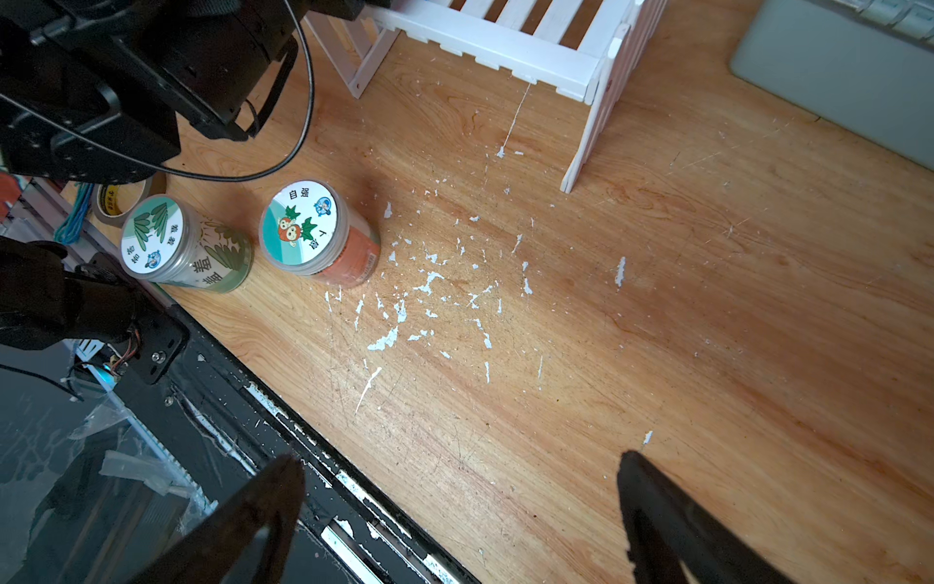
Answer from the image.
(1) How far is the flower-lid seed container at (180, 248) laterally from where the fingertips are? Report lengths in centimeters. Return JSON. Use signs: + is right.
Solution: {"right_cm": -27.2}
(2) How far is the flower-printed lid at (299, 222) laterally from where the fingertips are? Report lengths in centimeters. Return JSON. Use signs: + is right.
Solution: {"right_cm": -14.4}
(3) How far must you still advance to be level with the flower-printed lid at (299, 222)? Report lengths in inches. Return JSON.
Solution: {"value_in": 8.8}
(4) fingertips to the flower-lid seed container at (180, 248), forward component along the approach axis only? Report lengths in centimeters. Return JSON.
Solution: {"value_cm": 23.5}
